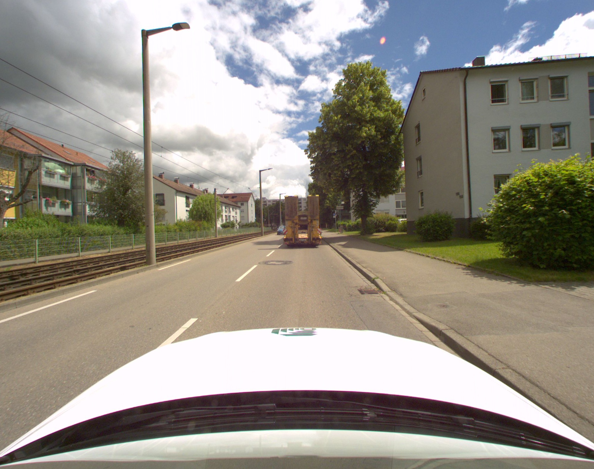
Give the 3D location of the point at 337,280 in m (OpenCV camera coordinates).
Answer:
(1.08, 1.21, 7.51)

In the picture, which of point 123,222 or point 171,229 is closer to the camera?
point 123,222

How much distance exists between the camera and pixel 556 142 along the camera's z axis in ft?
54.6

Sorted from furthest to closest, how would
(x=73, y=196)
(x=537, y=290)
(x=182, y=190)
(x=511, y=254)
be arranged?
(x=182, y=190) > (x=73, y=196) > (x=511, y=254) > (x=537, y=290)

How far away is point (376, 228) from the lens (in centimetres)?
3173

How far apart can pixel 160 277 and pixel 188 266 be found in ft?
7.11

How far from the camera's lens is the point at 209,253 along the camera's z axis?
15.2 metres

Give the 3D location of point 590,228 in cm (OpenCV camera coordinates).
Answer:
(631, -14, 609)

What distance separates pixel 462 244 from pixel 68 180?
33806 mm

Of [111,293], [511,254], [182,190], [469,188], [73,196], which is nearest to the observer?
[111,293]

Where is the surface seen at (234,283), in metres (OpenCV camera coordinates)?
(-1.67, 1.26, 7.25)

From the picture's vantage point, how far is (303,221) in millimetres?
29070

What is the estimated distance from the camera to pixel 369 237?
928 inches

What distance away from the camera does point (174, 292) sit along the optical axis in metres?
6.25

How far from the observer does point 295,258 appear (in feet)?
40.9

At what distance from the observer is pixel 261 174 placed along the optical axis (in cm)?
3974

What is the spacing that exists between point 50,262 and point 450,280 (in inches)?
695

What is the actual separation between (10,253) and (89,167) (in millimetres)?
16998

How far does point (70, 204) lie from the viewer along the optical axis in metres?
26.5

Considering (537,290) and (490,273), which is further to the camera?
(490,273)

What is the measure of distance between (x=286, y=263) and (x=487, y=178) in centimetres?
1241

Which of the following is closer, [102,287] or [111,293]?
[111,293]

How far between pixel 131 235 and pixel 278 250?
15426 millimetres
